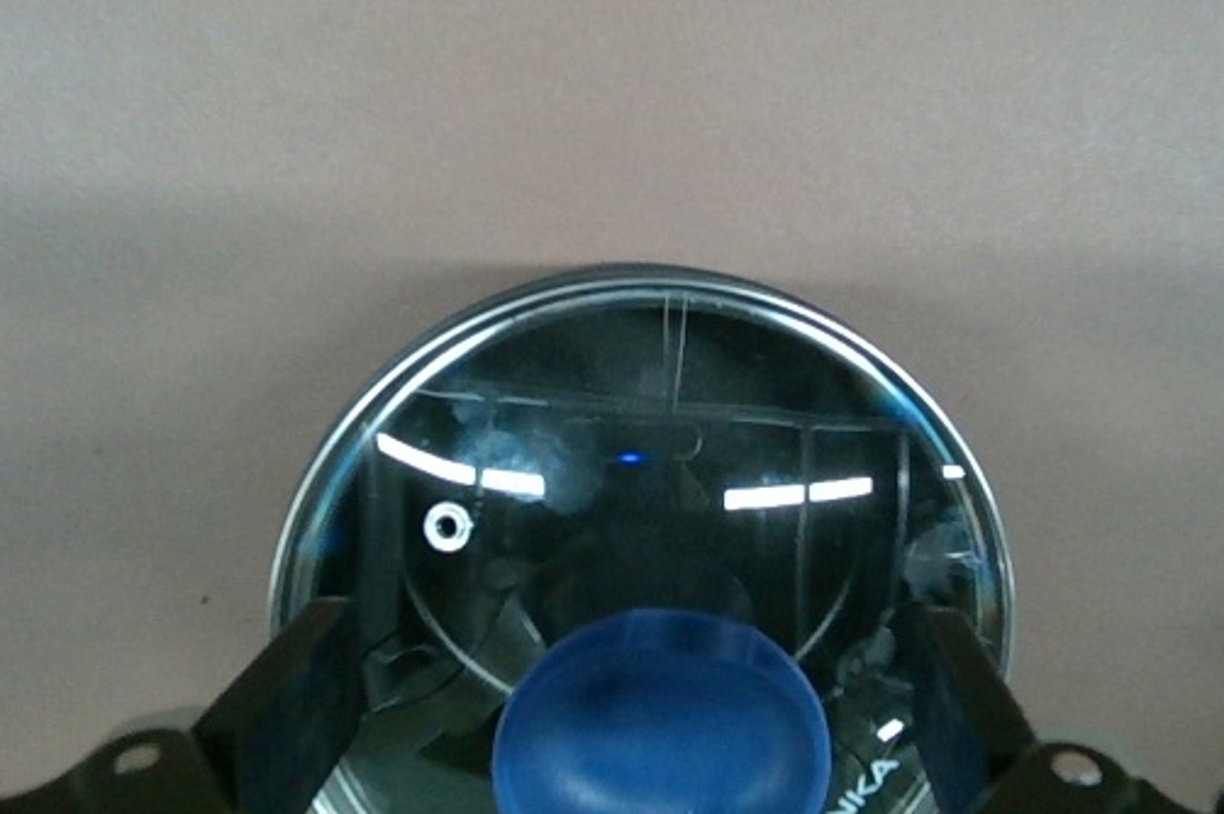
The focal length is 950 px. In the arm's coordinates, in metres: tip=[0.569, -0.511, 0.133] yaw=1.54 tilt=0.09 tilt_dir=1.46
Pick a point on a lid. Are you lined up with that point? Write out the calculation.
Lid: pixel (618, 439)
Spot straight below the gripper: (637, 648)
Gap right in the picture ≈ -0.003 m
Gap up in the picture ≈ 0.025 m
Picture right, in the arm's axes = (cos(yaw), sin(yaw)) = (cos(1.54), sin(1.54)) = (0.031, 1.000)
Picture up, in the arm's axes = (-sin(yaw), cos(yaw)) = (-1.000, 0.031)
Move = gap right × picture right + gap up × picture up = -0.003 × (0.031, 1.000) + 0.025 × (-1.000, 0.031) = (-0.025, -0.002) m
New position = tip + move = (0.569, -0.511) + (-0.025, -0.002) = (0.544, -0.513) m
Distance to move = √((-0.025)² + (-0.002)²) = 0.025 m
Lined up (within 0.02 m)? 0.025 ≥ 0.02, so no
